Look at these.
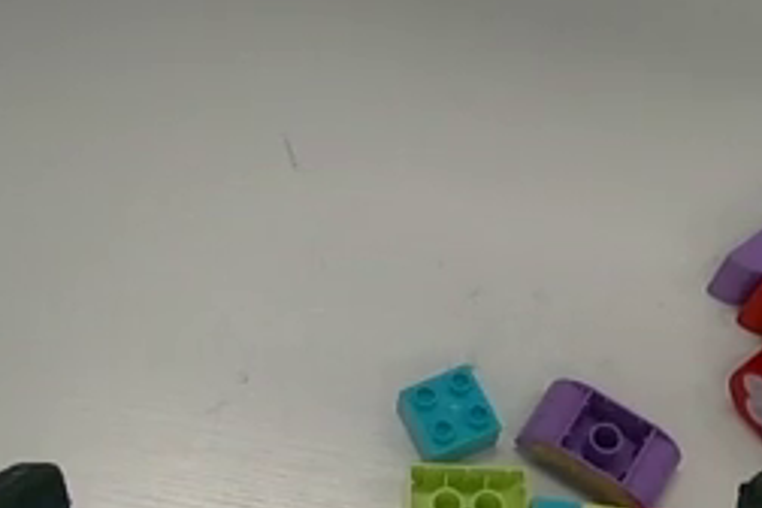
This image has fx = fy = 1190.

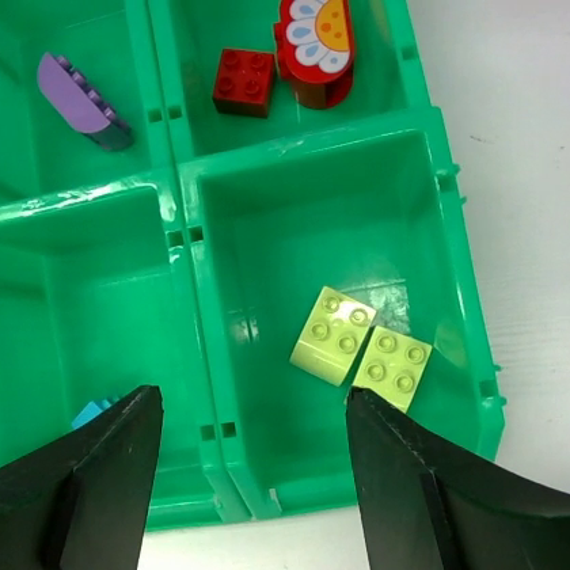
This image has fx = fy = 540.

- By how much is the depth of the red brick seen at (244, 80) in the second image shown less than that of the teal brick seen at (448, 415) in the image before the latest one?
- 16.5 cm
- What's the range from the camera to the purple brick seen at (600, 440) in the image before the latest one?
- Around 48.5 cm
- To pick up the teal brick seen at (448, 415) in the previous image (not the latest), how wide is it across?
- Around 3.6 cm
